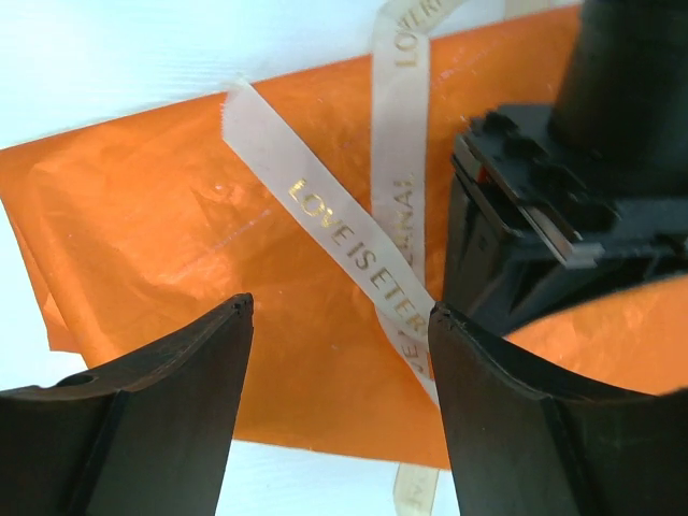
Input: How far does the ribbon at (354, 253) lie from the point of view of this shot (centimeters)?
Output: 21
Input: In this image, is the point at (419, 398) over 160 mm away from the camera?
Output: Yes.
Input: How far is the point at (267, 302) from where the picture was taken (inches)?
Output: 8
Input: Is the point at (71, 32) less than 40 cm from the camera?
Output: Yes.
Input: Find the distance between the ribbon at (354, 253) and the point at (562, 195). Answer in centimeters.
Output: 11
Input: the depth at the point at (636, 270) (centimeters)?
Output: 15
